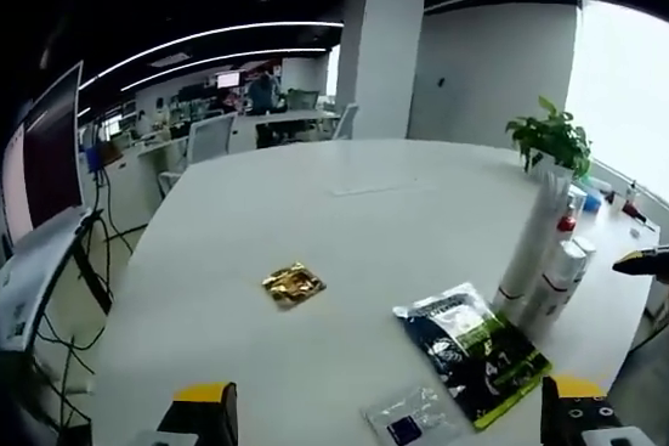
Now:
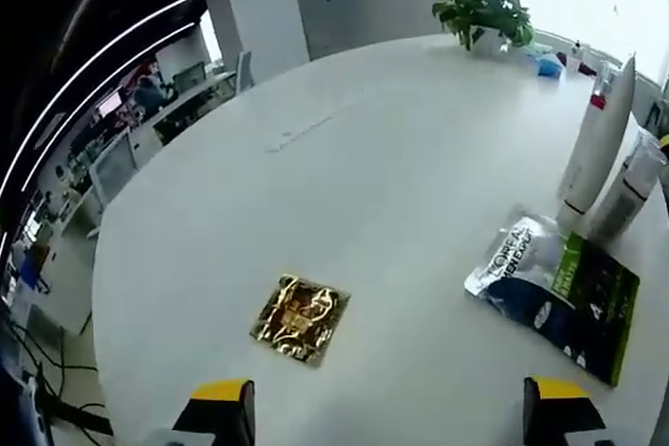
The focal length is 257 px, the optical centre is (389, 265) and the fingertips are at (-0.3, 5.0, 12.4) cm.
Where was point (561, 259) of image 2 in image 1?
[478, 324]
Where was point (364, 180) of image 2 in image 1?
[378, 236]
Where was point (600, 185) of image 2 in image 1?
[525, 276]
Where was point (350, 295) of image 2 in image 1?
[327, 287]
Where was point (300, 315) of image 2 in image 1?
[294, 284]
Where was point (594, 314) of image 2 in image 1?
[486, 369]
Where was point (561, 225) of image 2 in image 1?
[493, 304]
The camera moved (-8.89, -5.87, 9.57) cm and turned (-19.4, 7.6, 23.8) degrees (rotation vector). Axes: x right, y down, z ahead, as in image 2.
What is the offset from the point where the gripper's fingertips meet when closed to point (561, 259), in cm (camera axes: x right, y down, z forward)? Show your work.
Same point in image 1: (478, 324)
Lens distortion: too large to triangulate
Depth ≈ 19.2 cm
Right of the camera ≈ 15.3 cm
Down from the camera ≈ -0.5 cm
Offset = (right, down, depth) - fingertips = (15.3, -0.5, 19.2) - (-0.3, 5.0, 12.4) = (15.6, -5.5, 6.8) cm
Between the fingers? no
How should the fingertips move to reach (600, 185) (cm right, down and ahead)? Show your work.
Same point in image 1: (525, 276)
Lens distortion: too large to triangulate
Depth ≈ 15.5 cm
Right of the camera ≈ 17.8 cm
Down from the camera ≈ -6.7 cm
Offset = (right, down, depth) - fingertips = (17.8, -6.7, 15.5) - (-0.3, 5.0, 12.4) = (18.1, -11.7, 3.1) cm
Between the fingers? no
